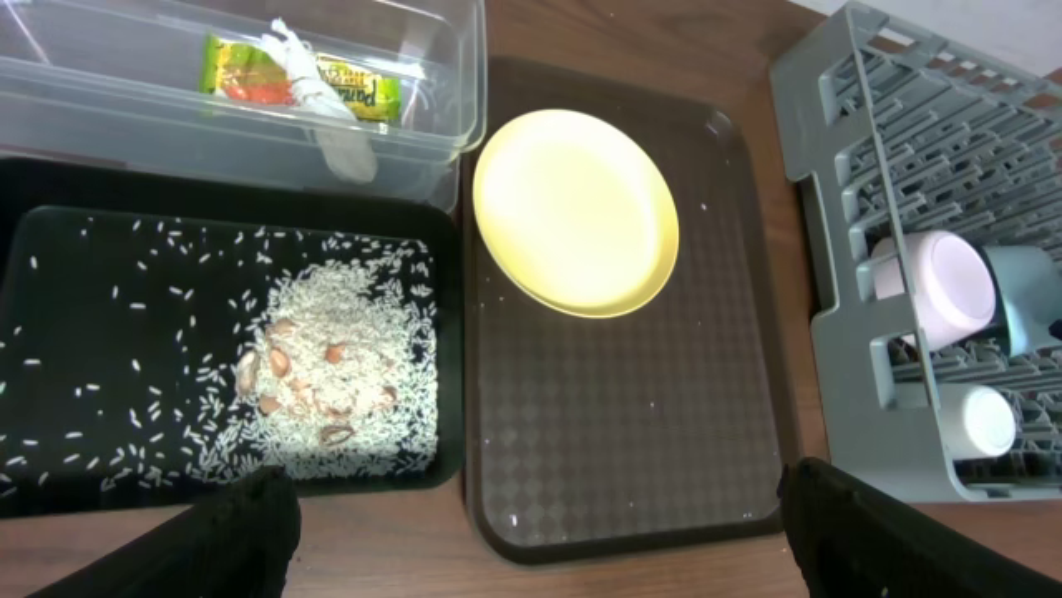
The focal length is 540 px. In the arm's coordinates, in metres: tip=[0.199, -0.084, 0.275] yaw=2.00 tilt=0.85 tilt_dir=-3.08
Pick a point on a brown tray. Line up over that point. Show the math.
Brown tray: at (633, 429)
Where the gripper would land: (361, 479)
Error right in the image ≈ 0.200 m
Error up in the image ≈ 0.040 m
Image right, in the arm's axes = (cos(yaw), sin(yaw)) = (cos(2.00), sin(2.00)) = (-0.416, 0.909)
Image up, in the arm's axes = (-sin(yaw), cos(yaw)) = (-0.909, -0.416)
Move = error right * image right + error up * image up = 0.200 * (-0.416, 0.909) + 0.040 * (-0.909, -0.416) = (-0.120, 0.165) m
New position = tip + move = (0.199, -0.084) + (-0.120, 0.165) = (0.079, 0.081) m
Distance to move = sqrt((-0.120)^2 + 0.165^2) = 0.204 m
Lined up before the move (within 0.02 m)? 0.204 >= 0.02, so no
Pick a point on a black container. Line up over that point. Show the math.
Black container: at (45, 185)
Where the gripper would land: (361, 479)
Error right in the image ≈ -0.195 m
Error up in the image ≈ 0.158 m
Image right, in the arm's axes = (cos(yaw), sin(yaw)) = (cos(2.00), sin(2.00)) = (-0.416, 0.909)
Image up, in the arm's axes = (-sin(yaw), cos(yaw)) = (-0.909, -0.416)
Move = error right * image right + error up * image up = -0.195 * (-0.416, 0.909) + 0.158 * (-0.909, -0.416) = (-0.063, -0.243) m
New position = tip + move = (0.199, -0.084) + (-0.063, -0.243) = (0.136, -0.327) m
Distance to move = sqrt((-0.063)^2 + (-0.243)^2) = 0.251 m
Lined up before the move (within 0.02 m)? 0.251 >= 0.02, so no
